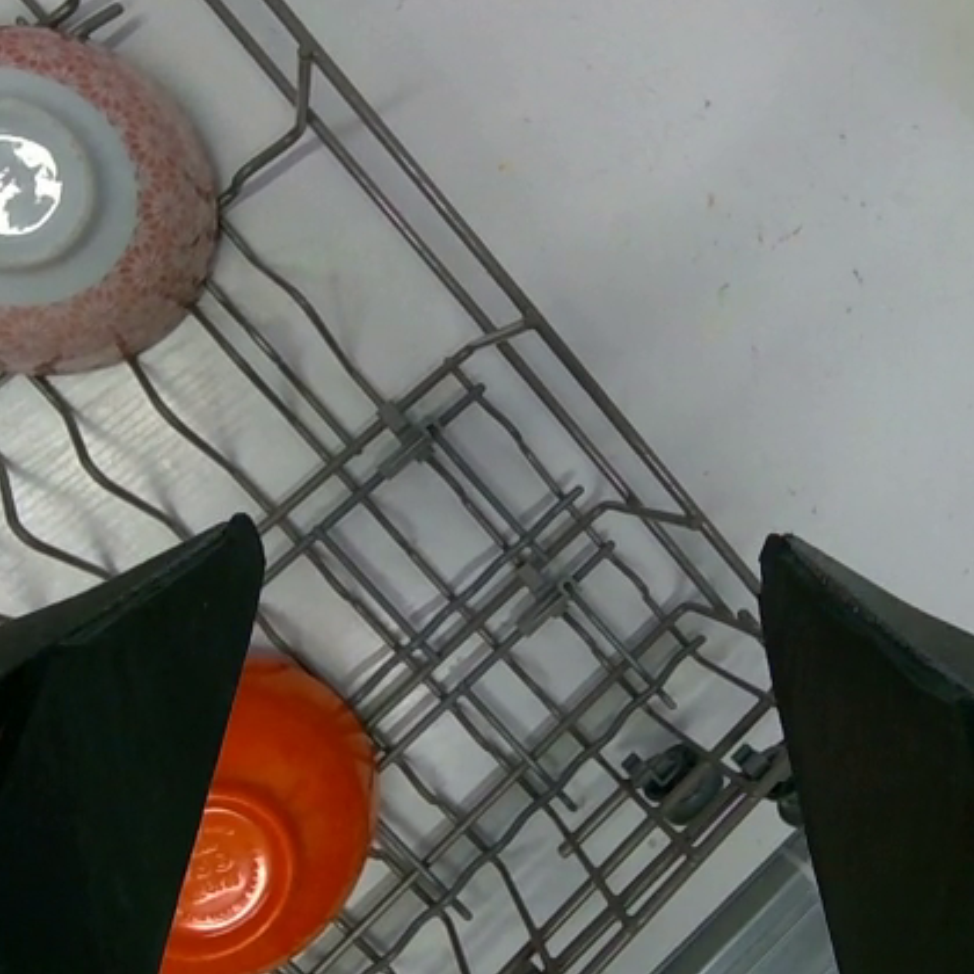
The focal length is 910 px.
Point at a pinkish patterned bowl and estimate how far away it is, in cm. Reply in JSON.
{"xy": [24, 193], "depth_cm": 25.9}
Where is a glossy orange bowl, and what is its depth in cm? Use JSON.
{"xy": [281, 847], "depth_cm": 27.9}
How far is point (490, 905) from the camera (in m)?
0.370
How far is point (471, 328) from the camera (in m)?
0.365
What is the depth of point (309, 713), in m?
0.313
